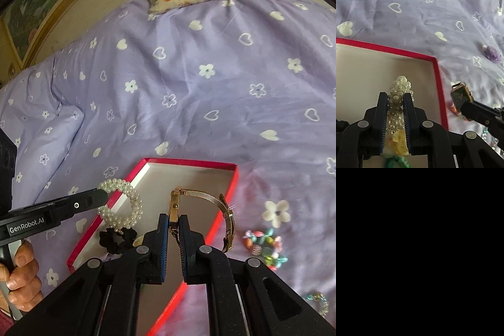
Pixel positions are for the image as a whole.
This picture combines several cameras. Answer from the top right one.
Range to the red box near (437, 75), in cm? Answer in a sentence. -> From the lens, the red box near (437, 75) is about 28.1 cm away.
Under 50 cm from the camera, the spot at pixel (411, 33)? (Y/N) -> Y
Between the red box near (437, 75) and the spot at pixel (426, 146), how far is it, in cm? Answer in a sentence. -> A straight line from the spot at pixel (426, 146) to the red box near (437, 75) would be 21.6 cm long.
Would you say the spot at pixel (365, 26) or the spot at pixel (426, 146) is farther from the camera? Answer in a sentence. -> Out of the spot at pixel (365, 26) and the spot at pixel (426, 146), the one further from the camera is the spot at pixel (365, 26).
